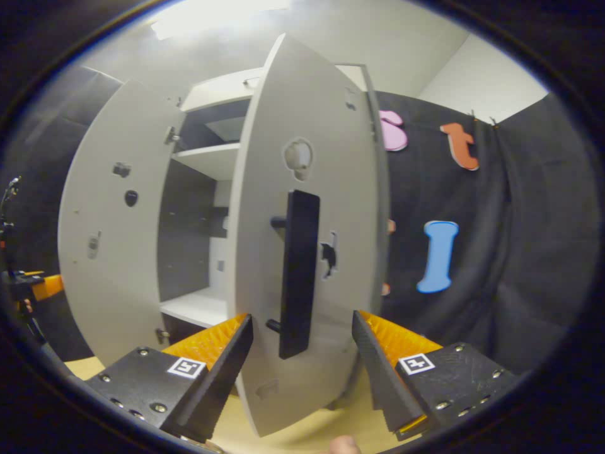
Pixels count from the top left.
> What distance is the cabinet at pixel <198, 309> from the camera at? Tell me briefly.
413 mm, roughly.
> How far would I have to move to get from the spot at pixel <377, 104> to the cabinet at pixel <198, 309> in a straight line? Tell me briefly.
Best guess: 683 mm.
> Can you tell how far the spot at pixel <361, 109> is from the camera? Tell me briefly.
Around 323 mm.
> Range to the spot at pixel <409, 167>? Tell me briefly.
Roughly 643 mm.
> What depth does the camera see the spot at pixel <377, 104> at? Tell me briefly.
Its depth is about 346 mm.
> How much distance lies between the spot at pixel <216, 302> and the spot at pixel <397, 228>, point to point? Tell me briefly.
They're about 649 mm apart.
